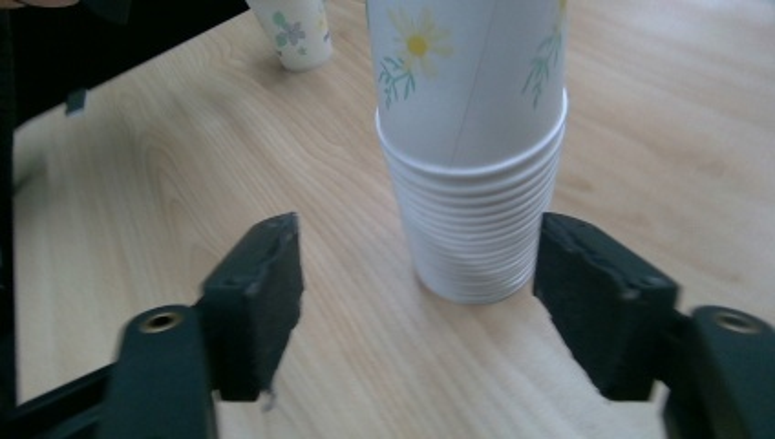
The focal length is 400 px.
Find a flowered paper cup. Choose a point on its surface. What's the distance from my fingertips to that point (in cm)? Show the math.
Where the fingertips would meet: at (418, 242), depth ~ 11.2 cm
Flowered paper cup: at (468, 53), depth ~ 10.6 cm
Ahead = object depth - fingertip depth = 10.6 - 11.2 = -0.6 cm
Right of the fingertips ~ 1.3 cm
Down from the fingertips ~ -5.1 cm
Total distance = sqrt(ahead**2 + right**2 + down**2) = sqrt((-0.6)**2 + 1.3**2 + (-5.1)**2) = 5.3 cm
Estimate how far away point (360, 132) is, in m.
0.319
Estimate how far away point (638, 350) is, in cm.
6.8
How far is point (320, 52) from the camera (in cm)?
38.2
